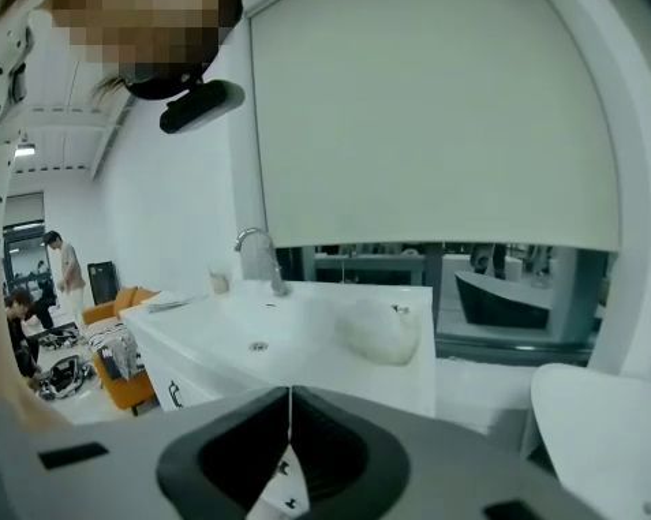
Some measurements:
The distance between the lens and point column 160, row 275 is 132.6cm.
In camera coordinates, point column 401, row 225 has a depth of 78.8cm.
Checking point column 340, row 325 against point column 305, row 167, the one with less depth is point column 340, row 325.
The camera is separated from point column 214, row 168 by 90.9cm.
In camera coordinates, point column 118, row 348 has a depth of 69.9cm.
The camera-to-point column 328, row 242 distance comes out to 92.1cm.
